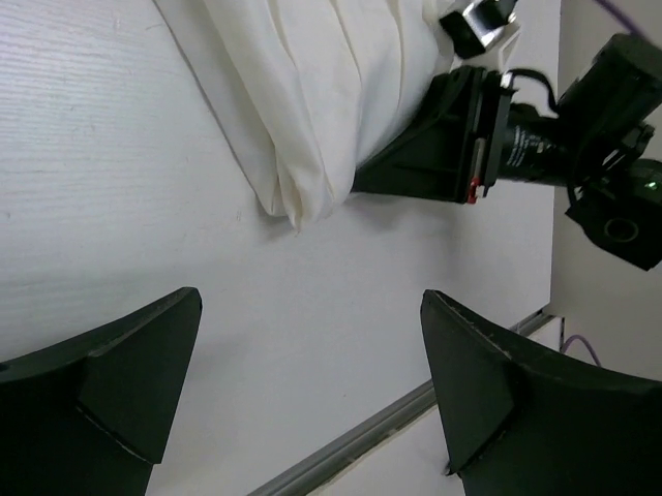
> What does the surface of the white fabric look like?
It has long folds and creases running along it.
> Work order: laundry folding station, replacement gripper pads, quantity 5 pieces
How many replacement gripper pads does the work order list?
5 pieces
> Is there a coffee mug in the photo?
No, there isn't.
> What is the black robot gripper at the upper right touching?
The white fabric
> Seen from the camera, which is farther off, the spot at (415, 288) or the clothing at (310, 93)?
The spot at (415, 288)
